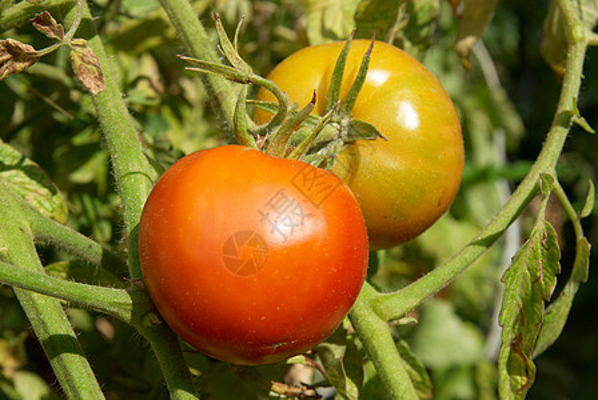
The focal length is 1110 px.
> Looking at the red tomato seen at <251, 252>, how wide is it? A rough figure will do. Say it as you would aloud.
sixty-eight millimetres
> Quick check: width of the green sepal seen at <218, 70>? A rough figure will do. Say it as you would aloud.
three millimetres
> Determine the length of the ripening yellow tomato seen at <406, 123>. A rough figure will do. Say it as you would aloud.
seventy-two millimetres
